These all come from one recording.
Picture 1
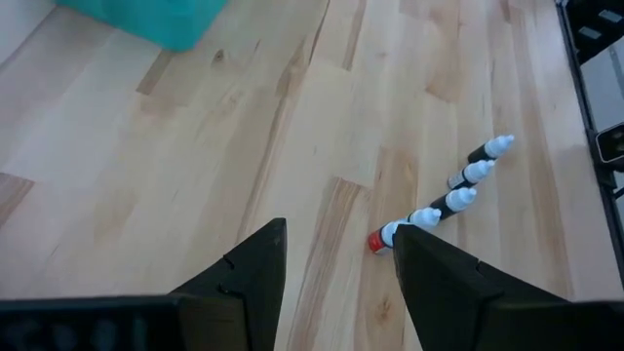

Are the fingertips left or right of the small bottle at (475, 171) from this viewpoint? Left
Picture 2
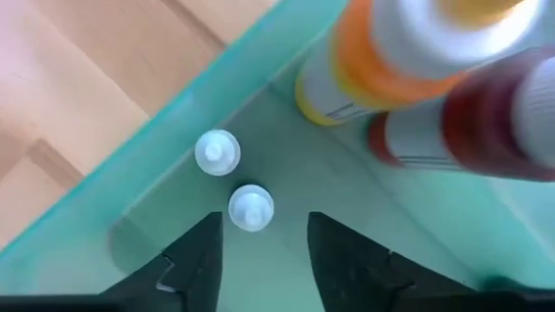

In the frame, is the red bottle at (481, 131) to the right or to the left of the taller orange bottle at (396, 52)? Right
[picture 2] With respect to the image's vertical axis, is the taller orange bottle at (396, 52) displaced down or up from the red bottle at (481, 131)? Up
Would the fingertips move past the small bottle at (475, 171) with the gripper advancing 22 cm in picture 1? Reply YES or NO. YES
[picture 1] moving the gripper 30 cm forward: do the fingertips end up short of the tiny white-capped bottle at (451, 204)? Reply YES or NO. NO
